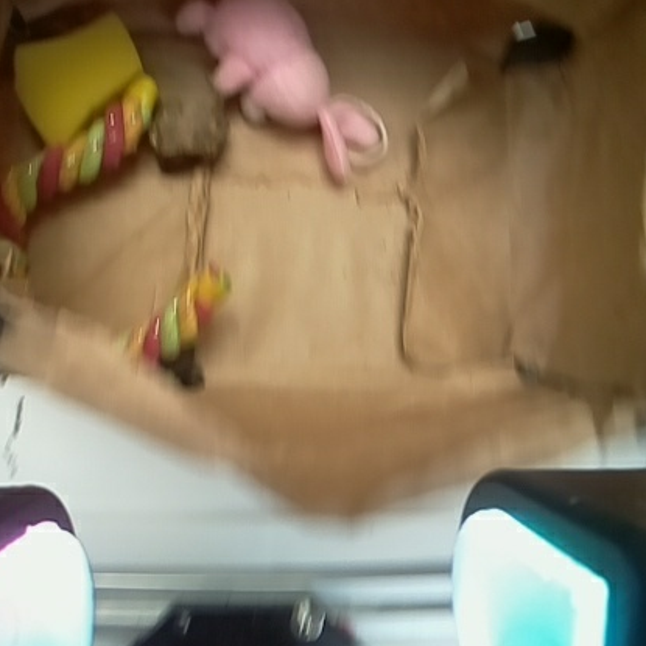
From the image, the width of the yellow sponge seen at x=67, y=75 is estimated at 4 cm.
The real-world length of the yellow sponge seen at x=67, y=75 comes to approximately 5 cm.
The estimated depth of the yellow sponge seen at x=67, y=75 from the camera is 21 cm.
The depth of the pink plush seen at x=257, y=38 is 22 cm.
